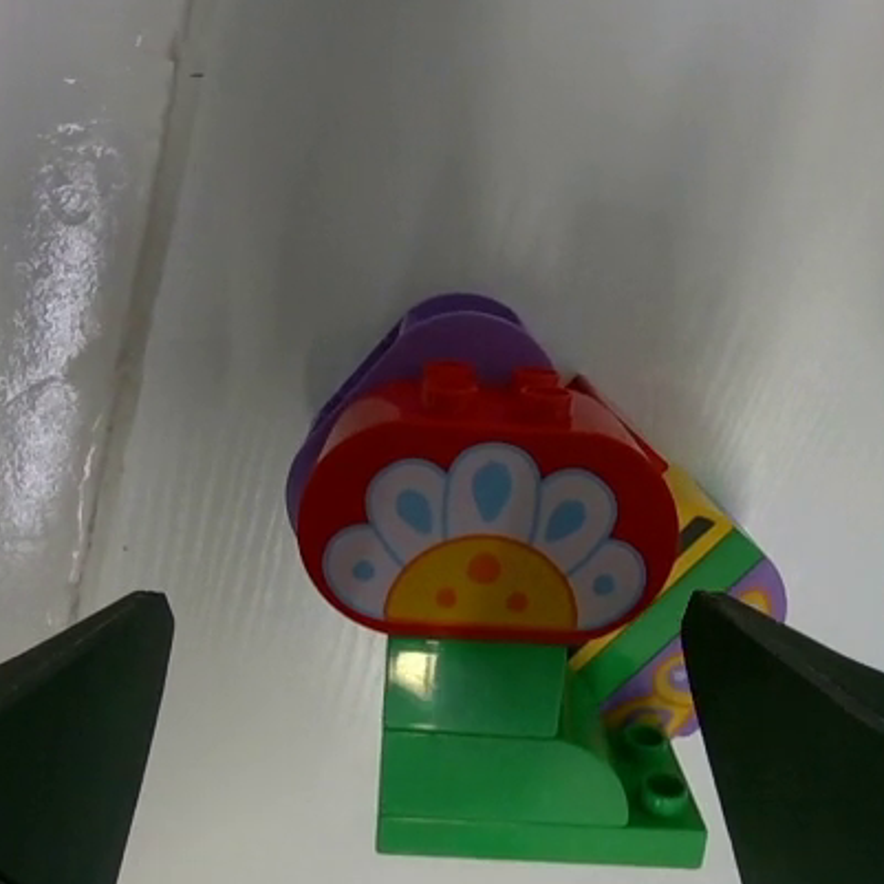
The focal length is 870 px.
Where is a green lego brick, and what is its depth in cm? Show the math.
Location: (464, 688)
Endpoints: (385, 682), (564, 693)
Apparent size = √((564 - 385)² + (693 - 682)²) = 179 px
Physical size ≈ 3.2 cm
Distance from the camera = focal length · physical size / apparent size = 870 · 3.2 / 179 = 15.6 cm
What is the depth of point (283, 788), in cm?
23.1
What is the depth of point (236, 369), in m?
0.193
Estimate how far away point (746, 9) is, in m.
0.171
